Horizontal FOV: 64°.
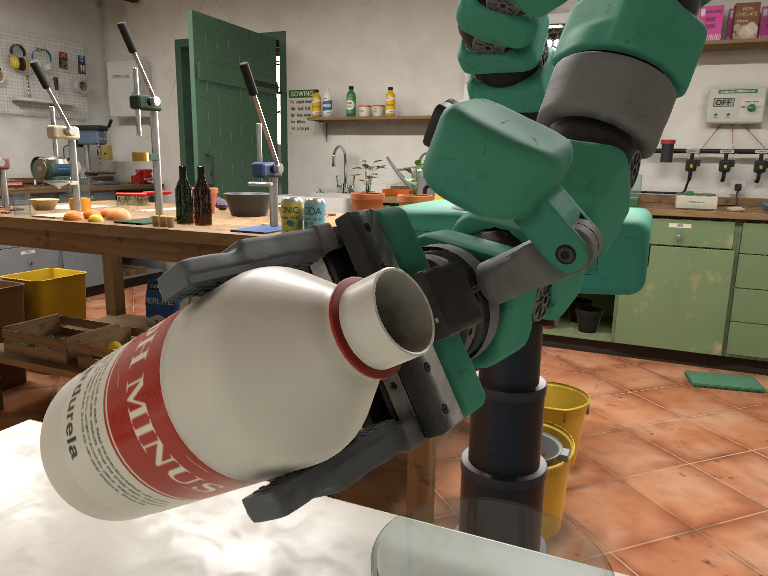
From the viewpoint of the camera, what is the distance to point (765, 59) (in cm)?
354.9

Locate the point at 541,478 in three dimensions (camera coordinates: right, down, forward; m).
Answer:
(0.252, 0.305, 0.985)

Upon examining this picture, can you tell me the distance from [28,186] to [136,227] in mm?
3140

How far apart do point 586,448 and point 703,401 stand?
0.90 meters

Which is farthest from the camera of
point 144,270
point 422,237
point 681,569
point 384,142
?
point 144,270

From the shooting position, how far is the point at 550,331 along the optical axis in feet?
12.36

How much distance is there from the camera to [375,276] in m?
0.20

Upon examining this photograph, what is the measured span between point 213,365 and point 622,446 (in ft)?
8.41

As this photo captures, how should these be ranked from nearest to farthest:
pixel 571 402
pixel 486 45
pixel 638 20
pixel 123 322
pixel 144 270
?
1. pixel 638 20
2. pixel 486 45
3. pixel 571 402
4. pixel 123 322
5. pixel 144 270

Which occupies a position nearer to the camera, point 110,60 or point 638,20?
point 638,20

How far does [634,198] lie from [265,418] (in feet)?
11.54

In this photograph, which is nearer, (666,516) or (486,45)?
(486,45)

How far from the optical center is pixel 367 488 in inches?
83.80

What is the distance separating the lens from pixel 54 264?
457.4cm

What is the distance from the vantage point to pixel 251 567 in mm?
354

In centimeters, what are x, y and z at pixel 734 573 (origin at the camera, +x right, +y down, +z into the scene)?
(97.7, 79.6, 171.7)

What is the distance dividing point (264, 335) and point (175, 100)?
5.61m

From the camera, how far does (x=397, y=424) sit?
10.87 inches

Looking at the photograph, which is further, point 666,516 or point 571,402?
point 571,402

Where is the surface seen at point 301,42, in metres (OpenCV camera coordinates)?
(-0.631, -1.878, 4.710)

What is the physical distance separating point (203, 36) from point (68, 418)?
4.18 m

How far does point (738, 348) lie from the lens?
3.34 metres

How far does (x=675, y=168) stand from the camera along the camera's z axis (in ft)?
12.58
